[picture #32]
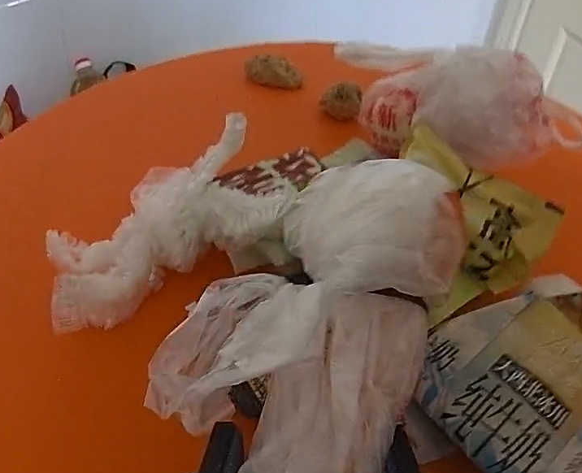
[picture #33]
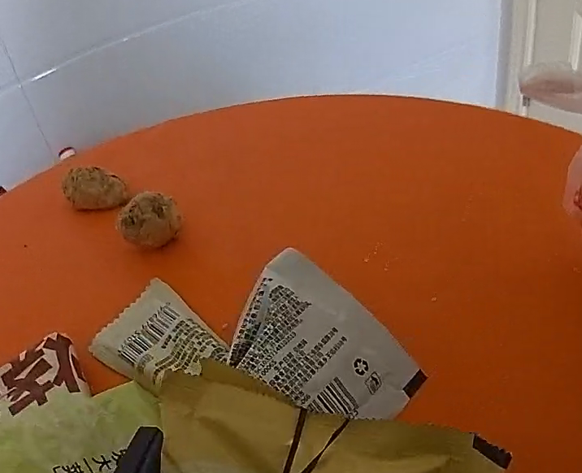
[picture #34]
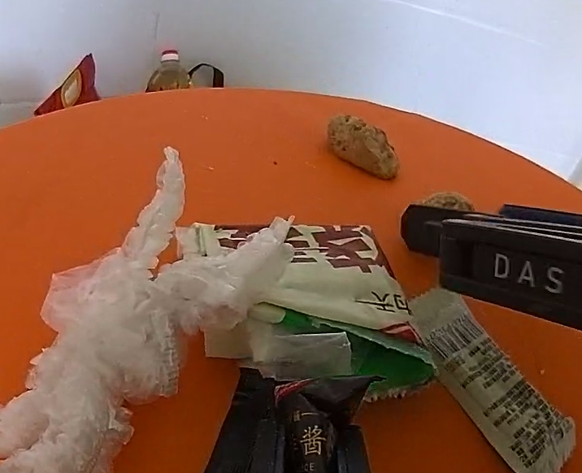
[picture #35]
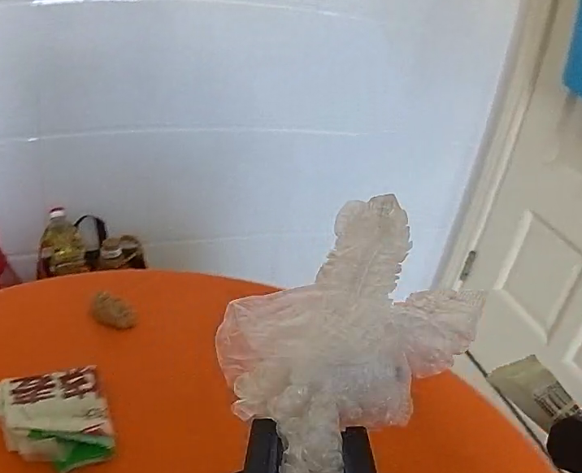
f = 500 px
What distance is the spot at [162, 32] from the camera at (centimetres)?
Looks like 81.8 cm.
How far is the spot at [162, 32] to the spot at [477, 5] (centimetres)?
Straight line: 58.4 cm.
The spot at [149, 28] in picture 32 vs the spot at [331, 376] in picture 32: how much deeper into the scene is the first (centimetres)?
73.4 cm, approximately.
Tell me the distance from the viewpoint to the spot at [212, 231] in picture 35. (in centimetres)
The depth is 101.5 cm.
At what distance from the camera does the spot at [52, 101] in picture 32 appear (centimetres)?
It's 88.9 cm away.
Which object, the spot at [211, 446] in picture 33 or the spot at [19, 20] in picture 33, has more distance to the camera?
The spot at [19, 20] in picture 33, I'd say.
